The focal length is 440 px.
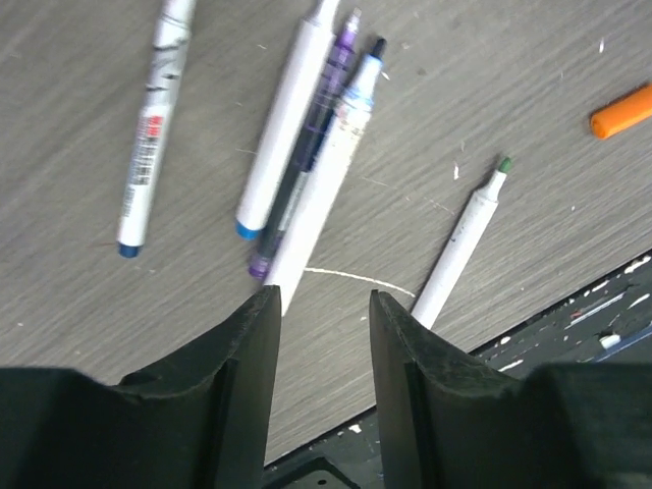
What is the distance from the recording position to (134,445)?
47 millimetres

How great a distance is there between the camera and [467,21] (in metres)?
0.173

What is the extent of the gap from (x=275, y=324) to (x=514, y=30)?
0.495ft

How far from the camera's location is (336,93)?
174 millimetres

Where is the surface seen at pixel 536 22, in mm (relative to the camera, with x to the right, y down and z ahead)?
(85, -90, 177)

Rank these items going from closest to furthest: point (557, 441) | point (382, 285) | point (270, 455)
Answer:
point (557, 441) < point (382, 285) < point (270, 455)

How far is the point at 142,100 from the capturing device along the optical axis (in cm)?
17.1

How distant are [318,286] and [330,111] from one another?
0.092 meters

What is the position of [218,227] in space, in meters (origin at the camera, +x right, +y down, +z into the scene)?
(-0.050, -0.008, 0.204)

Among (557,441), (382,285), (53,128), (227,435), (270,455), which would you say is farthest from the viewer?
(270,455)

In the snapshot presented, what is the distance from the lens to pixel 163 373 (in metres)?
0.075

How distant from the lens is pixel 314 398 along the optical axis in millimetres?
273

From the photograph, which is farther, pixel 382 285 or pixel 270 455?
pixel 270 455

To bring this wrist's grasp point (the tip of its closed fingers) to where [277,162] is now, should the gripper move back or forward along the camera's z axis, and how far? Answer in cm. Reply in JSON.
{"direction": "forward", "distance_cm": 3.5}

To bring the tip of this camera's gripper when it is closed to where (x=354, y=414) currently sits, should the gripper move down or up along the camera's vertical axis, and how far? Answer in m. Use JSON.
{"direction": "down", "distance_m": 0.092}

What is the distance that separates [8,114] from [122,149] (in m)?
0.041

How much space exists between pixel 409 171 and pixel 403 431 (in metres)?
0.143

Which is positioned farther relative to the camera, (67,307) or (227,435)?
(67,307)

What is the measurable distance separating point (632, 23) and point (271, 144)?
0.159m

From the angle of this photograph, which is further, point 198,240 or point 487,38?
point 198,240

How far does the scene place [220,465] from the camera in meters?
0.070

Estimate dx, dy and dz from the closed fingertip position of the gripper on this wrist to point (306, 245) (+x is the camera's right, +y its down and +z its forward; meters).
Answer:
(-0.008, -0.019, 0.052)

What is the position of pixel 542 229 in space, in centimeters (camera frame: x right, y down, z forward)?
(11.4, -0.8, 23.1)

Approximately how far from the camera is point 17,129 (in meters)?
0.170

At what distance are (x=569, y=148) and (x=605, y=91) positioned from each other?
2.8 centimetres

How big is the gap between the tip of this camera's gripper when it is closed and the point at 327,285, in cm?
8.1

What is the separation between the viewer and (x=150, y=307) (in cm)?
22.1
